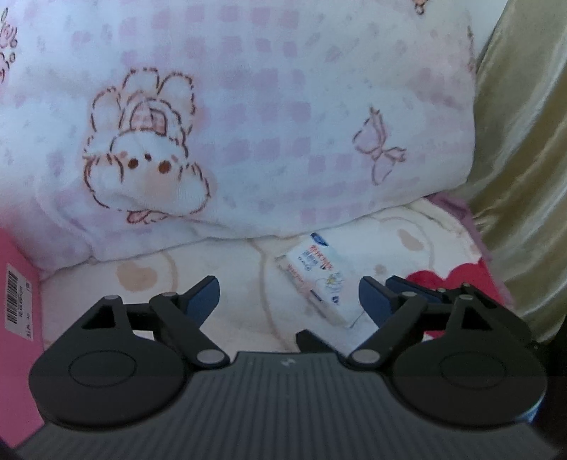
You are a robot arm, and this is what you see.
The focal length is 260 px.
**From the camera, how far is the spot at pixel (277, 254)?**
9.6 inches.

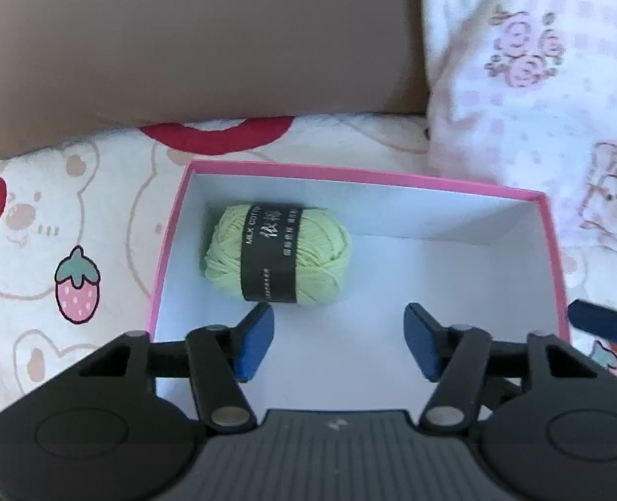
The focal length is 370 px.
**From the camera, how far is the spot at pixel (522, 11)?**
8.2 inches.

